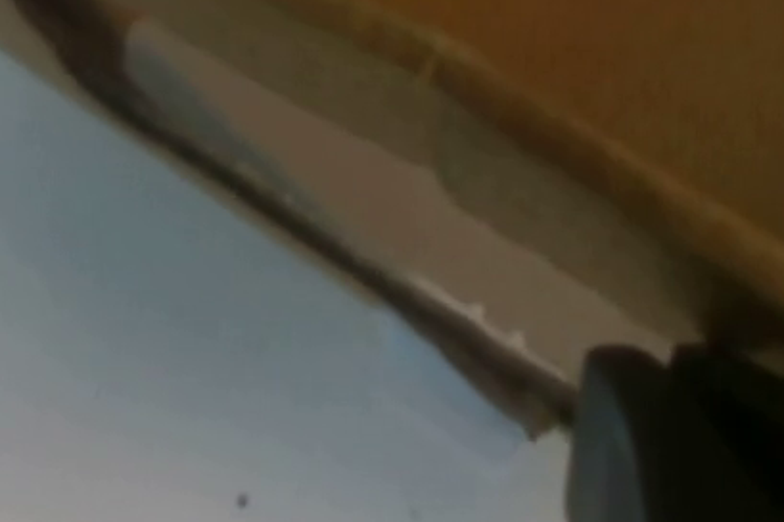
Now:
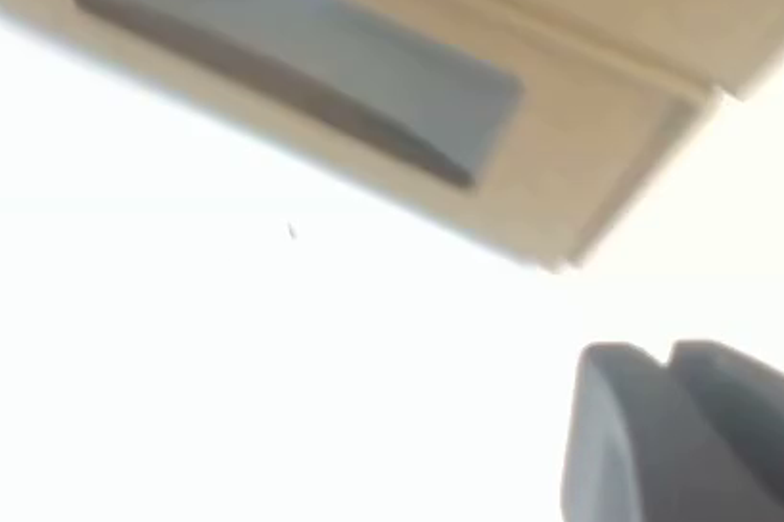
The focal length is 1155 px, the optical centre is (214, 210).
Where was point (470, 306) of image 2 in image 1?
out of view
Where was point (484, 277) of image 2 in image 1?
out of view
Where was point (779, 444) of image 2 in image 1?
on the gripper
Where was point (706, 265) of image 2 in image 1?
out of view
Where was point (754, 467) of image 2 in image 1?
on the gripper
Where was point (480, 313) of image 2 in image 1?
out of view
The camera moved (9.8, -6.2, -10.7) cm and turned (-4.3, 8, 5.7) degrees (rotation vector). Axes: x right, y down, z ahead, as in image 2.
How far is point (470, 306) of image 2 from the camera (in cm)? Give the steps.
Match in image 1: out of view, so can't triangulate
Depth ≈ 45.7 cm
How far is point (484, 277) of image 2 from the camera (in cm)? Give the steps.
Match in image 1: out of view, so can't triangulate
Depth ≈ 46.3 cm
